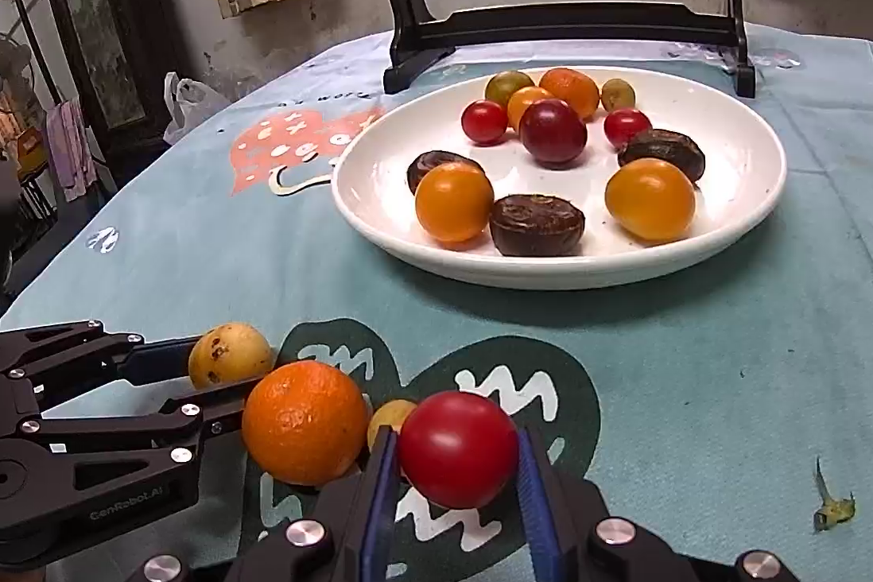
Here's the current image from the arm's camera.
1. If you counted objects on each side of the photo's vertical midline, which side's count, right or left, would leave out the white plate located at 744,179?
left
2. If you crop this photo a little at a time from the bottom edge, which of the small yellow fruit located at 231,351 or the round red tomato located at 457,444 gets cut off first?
the round red tomato
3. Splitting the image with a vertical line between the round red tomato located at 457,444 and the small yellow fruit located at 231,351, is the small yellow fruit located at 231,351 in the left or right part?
left
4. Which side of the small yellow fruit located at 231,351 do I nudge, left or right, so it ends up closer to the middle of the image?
left
